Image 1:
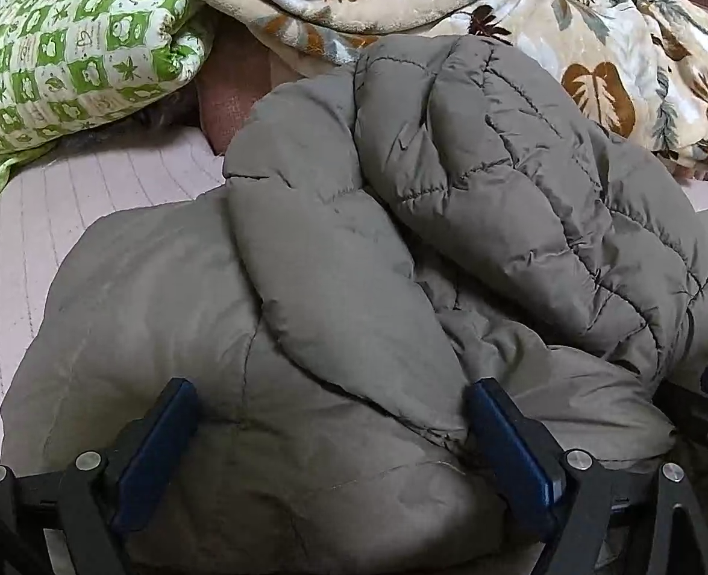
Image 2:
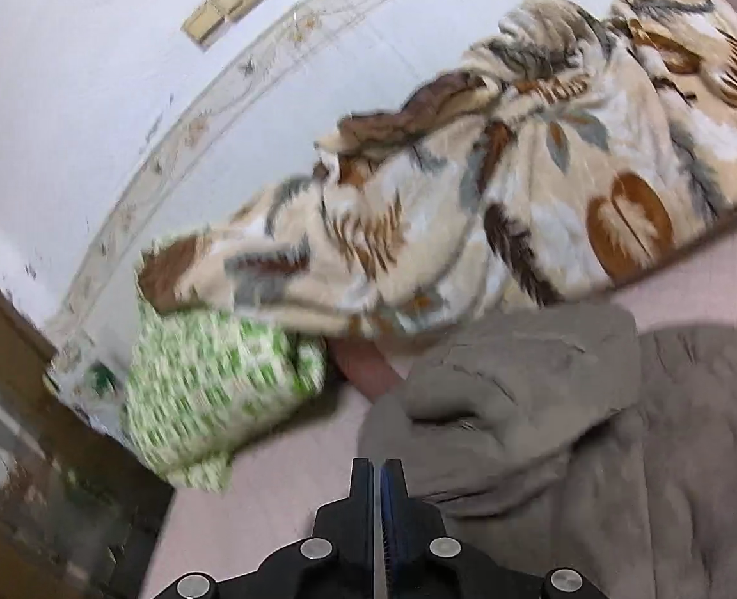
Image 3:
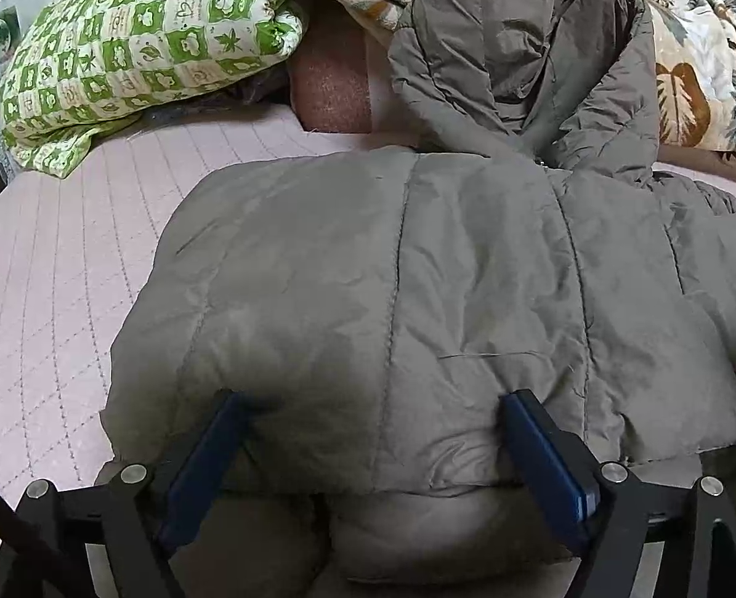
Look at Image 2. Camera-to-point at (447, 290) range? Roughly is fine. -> 0.47 m.
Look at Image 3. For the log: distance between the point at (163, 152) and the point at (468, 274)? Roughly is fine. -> 0.37 m.
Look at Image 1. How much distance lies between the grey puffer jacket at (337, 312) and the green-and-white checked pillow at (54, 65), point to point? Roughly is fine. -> 0.38 m.
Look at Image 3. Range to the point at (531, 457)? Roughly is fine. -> 0.08 m.
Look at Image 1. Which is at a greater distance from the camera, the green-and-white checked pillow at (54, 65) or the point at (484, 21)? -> The point at (484, 21).
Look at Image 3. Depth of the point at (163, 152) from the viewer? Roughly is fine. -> 0.35 m.
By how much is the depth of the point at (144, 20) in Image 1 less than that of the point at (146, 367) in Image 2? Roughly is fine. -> 0.46 m.
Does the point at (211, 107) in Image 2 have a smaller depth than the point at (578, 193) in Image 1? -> No.
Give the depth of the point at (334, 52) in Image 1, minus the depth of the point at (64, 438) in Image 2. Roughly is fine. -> -0.55 m.
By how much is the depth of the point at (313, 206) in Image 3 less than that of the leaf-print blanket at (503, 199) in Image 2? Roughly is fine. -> 0.29 m.
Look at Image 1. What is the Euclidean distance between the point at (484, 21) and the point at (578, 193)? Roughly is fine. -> 0.32 m.
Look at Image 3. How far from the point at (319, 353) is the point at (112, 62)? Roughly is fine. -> 0.41 m.
